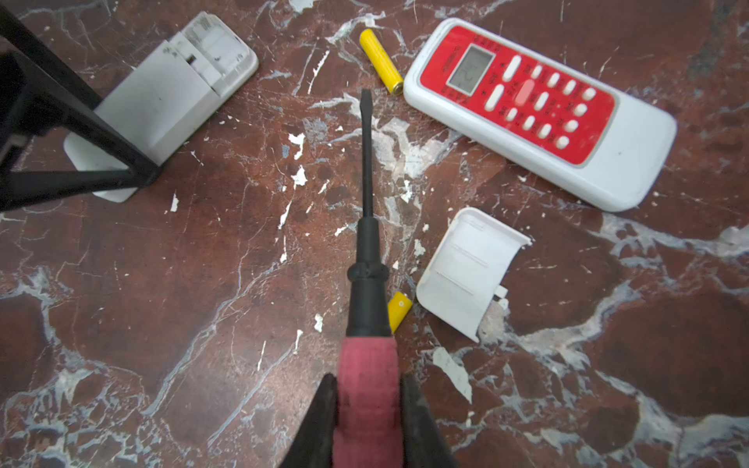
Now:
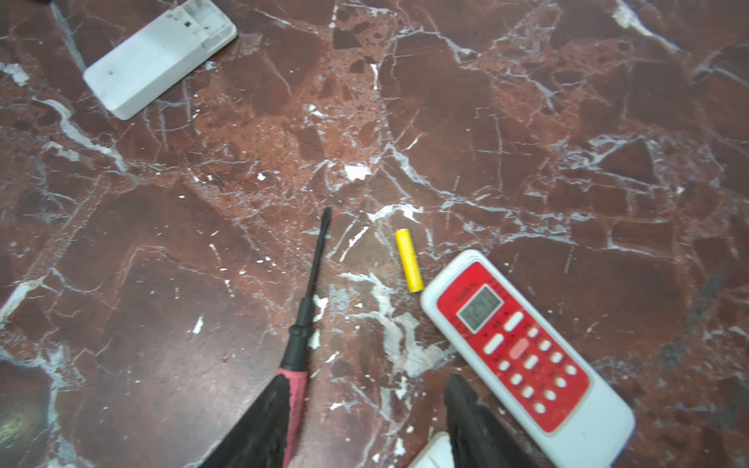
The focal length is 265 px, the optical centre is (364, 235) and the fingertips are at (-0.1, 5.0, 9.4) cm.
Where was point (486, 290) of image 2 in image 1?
[473, 49]
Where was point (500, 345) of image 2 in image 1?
[502, 97]
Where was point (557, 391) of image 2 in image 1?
[579, 120]
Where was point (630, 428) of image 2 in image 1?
[671, 137]
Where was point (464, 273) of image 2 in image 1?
[445, 41]
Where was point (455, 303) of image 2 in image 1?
[441, 74]
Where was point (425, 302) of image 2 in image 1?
[407, 85]
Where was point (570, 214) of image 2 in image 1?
out of view
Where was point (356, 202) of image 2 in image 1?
[310, 31]
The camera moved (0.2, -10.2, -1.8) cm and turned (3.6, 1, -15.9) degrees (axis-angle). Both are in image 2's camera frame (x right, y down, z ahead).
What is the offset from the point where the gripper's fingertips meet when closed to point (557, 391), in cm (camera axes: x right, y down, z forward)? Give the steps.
Same point in image 1: (579, 120)
Lens distortion: small, but non-square pixels can throw off triangulation
Estimated depth ~ 15.9 cm
Right of the camera ~ 11.7 cm
Down from the camera ~ 8.8 cm
From the fingertips = (right, down, depth) - fingertips = (11.7, 8.8, 15.9) - (-0.1, 5.0, 9.4) = (11.8, 3.8, 6.5) cm
Between the fingers? no
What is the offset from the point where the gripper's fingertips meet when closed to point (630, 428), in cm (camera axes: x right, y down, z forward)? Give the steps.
Same point in image 1: (671, 137)
Lens distortion: small, but non-square pixels can throw off triangulation
Estimated depth ~ 15.5 cm
Right of the camera ~ 15.7 cm
Down from the camera ~ 10.6 cm
From the fingertips = (right, down, depth) - fingertips = (15.7, 10.6, 15.5) - (-0.1, 5.0, 9.4) = (15.8, 5.6, 6.1) cm
Between the fingers? no
